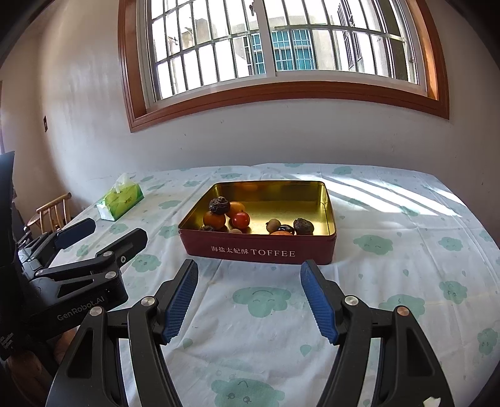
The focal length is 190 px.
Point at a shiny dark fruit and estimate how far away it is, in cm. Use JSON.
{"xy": [219, 205], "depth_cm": 33.1}
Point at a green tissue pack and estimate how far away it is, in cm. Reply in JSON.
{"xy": [125, 193], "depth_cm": 47.7}
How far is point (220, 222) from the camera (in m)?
0.343
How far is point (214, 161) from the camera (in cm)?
82.1
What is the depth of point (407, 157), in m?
0.540
